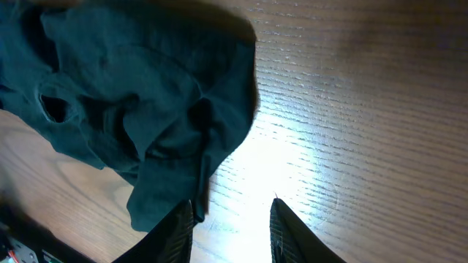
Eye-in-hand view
- Work out how the tool tip must move in its own frame to touch the garment at (127, 79).
- left: 7.2 centimeters / up: 3.5 centimeters / forward: 9.0 centimeters
